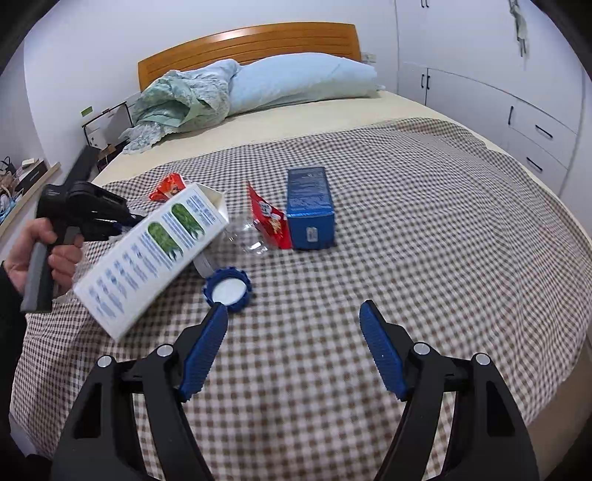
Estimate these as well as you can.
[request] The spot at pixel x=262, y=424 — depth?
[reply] 0.150 m
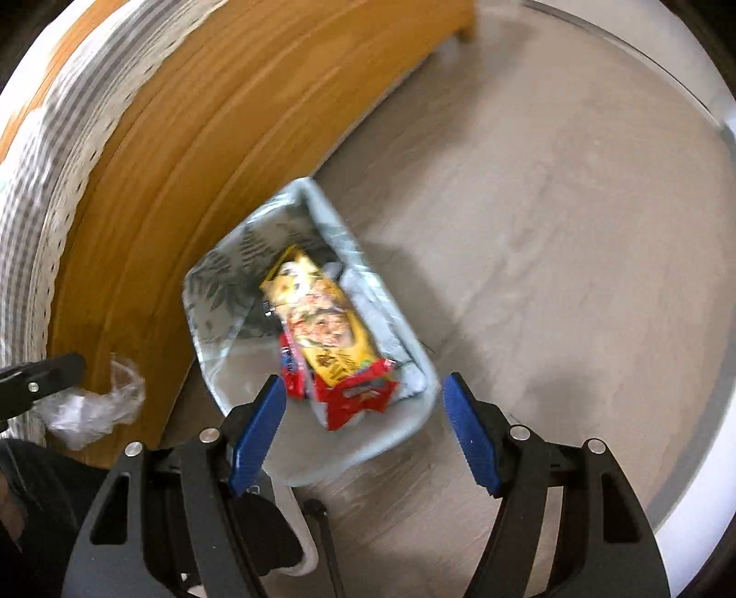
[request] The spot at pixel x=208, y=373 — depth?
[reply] 0.284 m
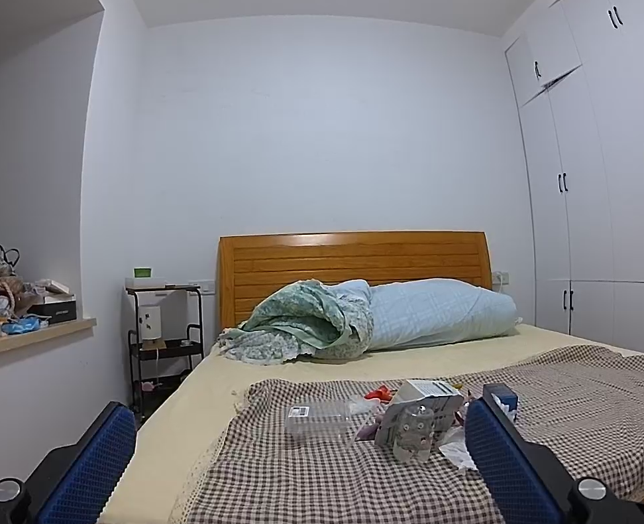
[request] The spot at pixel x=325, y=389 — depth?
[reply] 1.112 m
